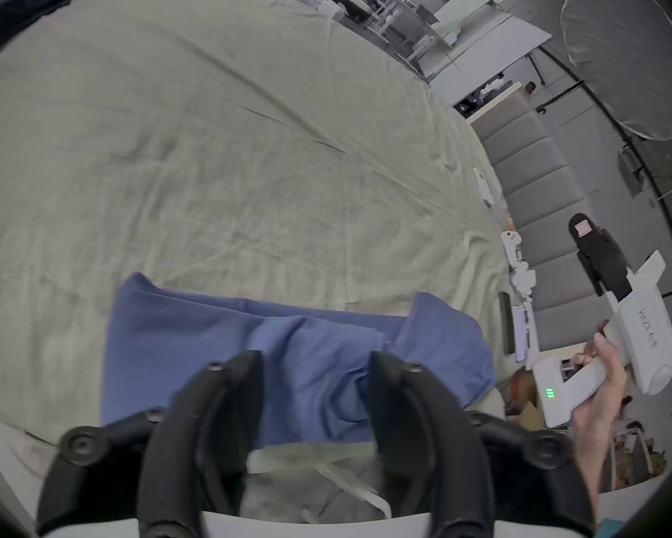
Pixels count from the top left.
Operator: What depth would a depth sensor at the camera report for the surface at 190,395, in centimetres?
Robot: 6.6
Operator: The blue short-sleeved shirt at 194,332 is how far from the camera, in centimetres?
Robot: 16.0
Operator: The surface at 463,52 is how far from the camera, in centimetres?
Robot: 210.0
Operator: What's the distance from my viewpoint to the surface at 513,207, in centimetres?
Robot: 82.9
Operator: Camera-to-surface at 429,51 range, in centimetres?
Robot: 275.1
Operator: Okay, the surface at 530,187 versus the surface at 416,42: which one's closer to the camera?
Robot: surface at 530,187
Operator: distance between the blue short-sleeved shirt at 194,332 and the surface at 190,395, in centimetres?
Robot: 11.0
